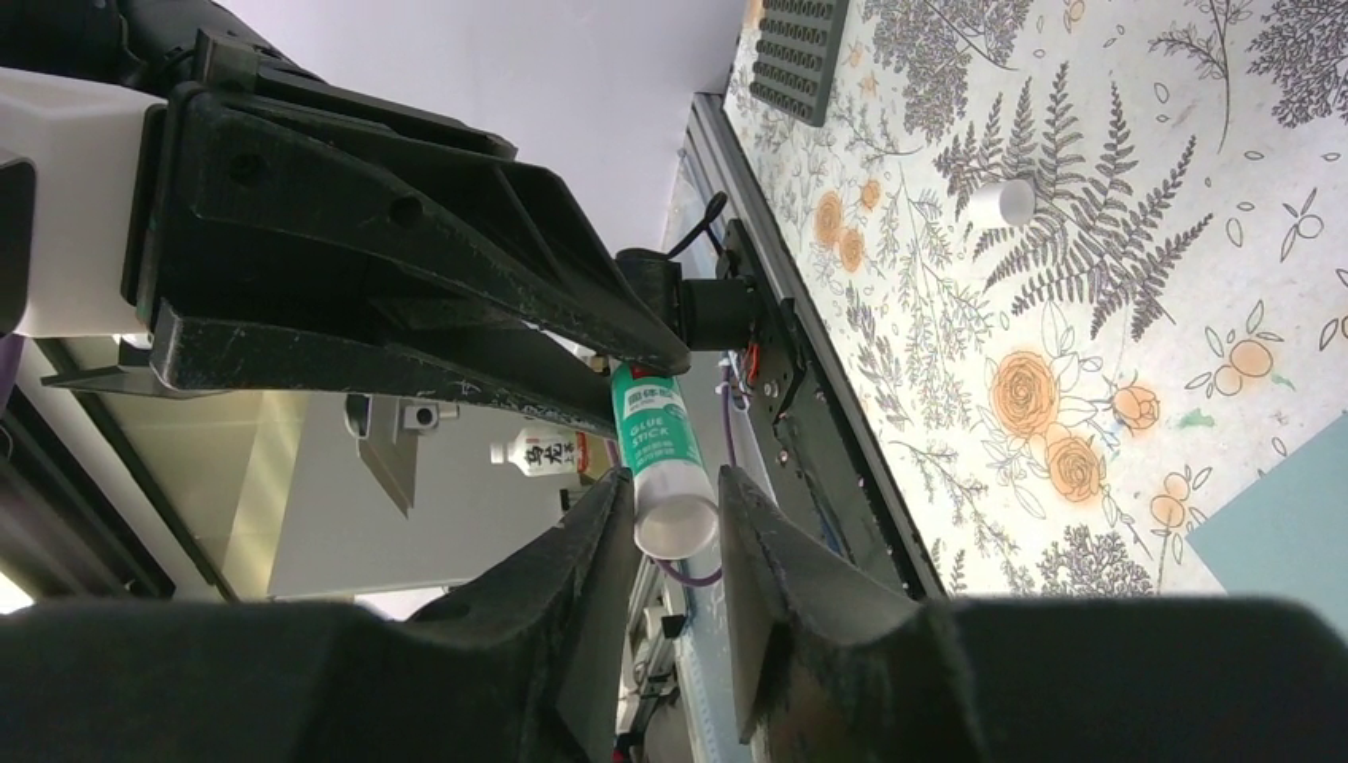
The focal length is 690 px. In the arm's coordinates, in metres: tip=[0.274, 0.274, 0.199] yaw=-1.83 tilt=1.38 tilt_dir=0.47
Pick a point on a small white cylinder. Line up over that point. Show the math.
Small white cylinder: at (1003, 199)
Going straight down, the gripper lands at: (1312, 437)
Error right in the picture ≈ -0.108 m
Error up in the picture ≈ 0.091 m
Picture right, in the arm's axes = (cos(yaw), sin(yaw)) = (cos(-1.83), sin(-1.83)) = (-0.256, -0.967)
Picture up, in the arm's axes = (-sin(yaw), cos(yaw)) = (0.967, -0.256)
Move = error right · picture right + error up · picture up = -0.108 · (-0.256, -0.967) + 0.091 · (0.967, -0.256) = (0.116, 0.081) m
New position = tip + move = (0.274, 0.274) + (0.116, 0.081) = (0.390, 0.355) m
Length of the move = √(0.116² + 0.081²) = 0.141 m
Lined up before moving (within 0.02 m)? 0.141 ≥ 0.02, so no
